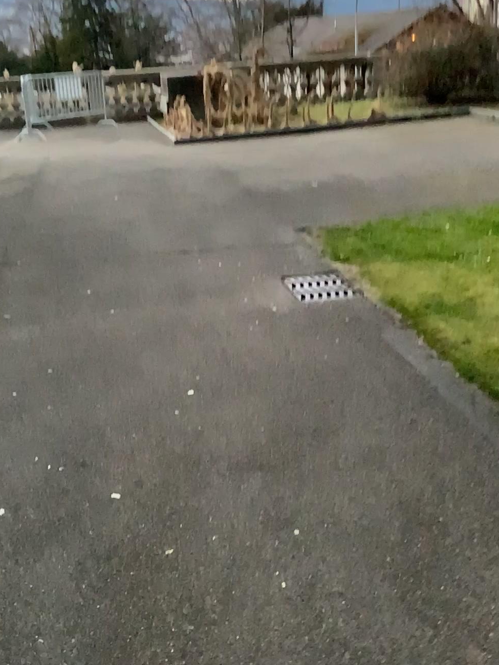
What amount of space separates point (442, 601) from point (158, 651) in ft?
2.50

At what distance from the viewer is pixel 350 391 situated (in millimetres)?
3529

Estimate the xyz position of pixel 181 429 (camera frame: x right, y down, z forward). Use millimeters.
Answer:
(-269, 383, 3248)

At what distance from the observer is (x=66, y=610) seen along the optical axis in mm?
2256

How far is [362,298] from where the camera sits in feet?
15.2

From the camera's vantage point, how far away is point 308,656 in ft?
6.81

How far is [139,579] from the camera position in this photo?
7.79 ft

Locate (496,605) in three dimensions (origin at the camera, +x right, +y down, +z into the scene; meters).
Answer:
(0.65, 0.72, 2.23)

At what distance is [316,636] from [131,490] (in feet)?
3.06

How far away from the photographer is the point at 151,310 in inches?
181

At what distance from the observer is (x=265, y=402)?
346cm

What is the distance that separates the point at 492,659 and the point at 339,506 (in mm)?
755

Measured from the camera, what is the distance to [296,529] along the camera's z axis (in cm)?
259

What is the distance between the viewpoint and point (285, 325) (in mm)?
4302

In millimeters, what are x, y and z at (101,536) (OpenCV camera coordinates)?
(-465, 639, 2579)
